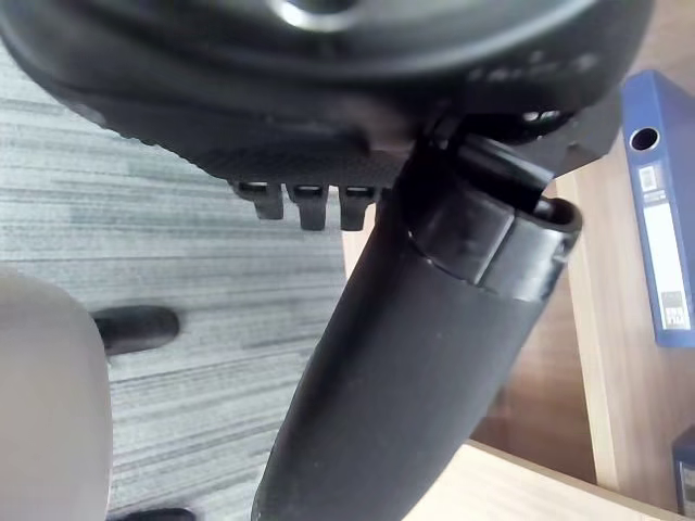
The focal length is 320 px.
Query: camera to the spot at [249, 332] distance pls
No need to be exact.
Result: Its depth is about 58 centimetres.
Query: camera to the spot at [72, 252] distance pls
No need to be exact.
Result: Its depth is about 48 centimetres.
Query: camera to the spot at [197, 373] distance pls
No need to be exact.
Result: Its depth is about 54 centimetres.
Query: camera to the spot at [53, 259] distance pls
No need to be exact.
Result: Its depth is about 46 centimetres.
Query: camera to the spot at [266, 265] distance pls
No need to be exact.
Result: Its depth is about 61 centimetres.
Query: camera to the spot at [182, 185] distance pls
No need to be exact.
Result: Its depth is about 56 centimetres.
